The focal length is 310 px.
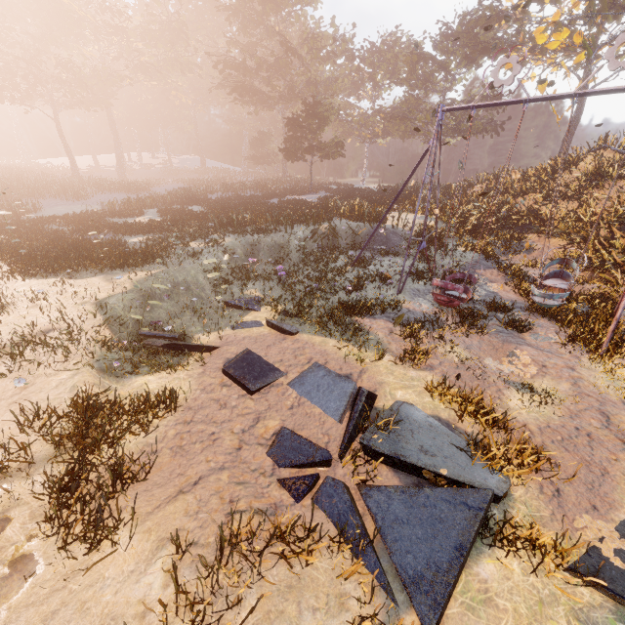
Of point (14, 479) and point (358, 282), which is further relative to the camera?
point (358, 282)

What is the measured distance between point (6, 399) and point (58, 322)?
2.49 m

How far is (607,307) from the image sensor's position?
33.5 feet

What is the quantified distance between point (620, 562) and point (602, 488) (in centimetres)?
120

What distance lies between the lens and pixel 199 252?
13547 millimetres

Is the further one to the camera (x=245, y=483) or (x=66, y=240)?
(x=66, y=240)

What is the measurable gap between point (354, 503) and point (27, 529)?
4.58m

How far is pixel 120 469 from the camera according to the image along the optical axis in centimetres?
488

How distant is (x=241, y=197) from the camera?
31266 mm

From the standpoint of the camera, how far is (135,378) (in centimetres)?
775

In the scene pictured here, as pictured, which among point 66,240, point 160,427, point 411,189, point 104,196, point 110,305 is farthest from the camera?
point 104,196

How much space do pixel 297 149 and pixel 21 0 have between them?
33.6 meters

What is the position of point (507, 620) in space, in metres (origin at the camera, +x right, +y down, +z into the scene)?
(2.24, 3.55, 3.60)

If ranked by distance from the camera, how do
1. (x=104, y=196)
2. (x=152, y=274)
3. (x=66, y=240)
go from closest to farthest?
(x=152, y=274) → (x=66, y=240) → (x=104, y=196)

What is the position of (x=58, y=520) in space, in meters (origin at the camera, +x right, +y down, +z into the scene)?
(-3.49, 2.86, 4.29)

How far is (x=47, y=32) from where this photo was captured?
3525 centimetres

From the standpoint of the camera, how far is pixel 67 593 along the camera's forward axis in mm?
3654

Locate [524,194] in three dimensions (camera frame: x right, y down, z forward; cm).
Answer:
(1496, -829, 2202)

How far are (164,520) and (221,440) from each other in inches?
65.9

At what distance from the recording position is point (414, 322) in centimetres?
917

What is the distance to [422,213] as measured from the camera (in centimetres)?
2170

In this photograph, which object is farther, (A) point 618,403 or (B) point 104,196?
(B) point 104,196

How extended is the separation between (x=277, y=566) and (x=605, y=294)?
14034 mm
